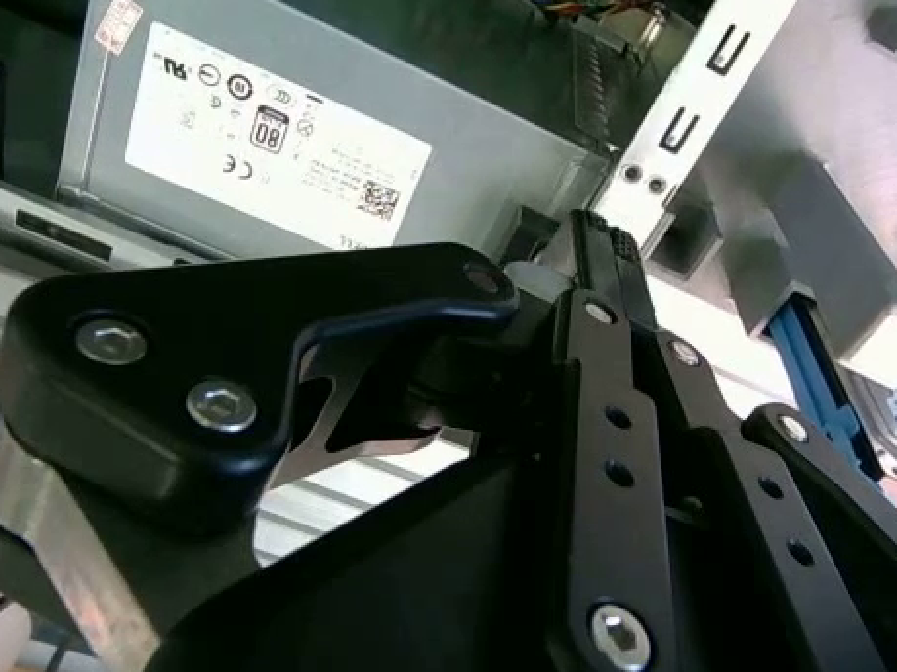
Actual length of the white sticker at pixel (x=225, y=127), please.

Roughly 77 mm

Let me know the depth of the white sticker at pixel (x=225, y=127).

Roughly 209 mm

